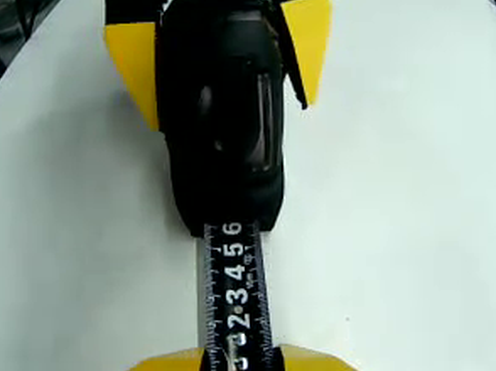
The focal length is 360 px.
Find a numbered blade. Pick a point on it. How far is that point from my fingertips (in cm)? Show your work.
Where the fingertips would meet: pixel (241, 344), depth ~ 12.5 cm
Numbered blade: pixel (238, 314), depth ~ 12.5 cm
Forward = object depth - fingertip depth = 12.5 - 12.5 = 0.0 cm
Right of the fingertips ~ -0.1 cm
Down from the fingertips ~ -1.3 cm
Distance = sqrt(forward**2 + right**2 + down**2) = sqrt(0.0**2 + (-0.1)**2 + (-1.3)**2) = 1.3 cm
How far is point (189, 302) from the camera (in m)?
0.14
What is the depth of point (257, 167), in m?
0.12
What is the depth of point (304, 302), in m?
0.14
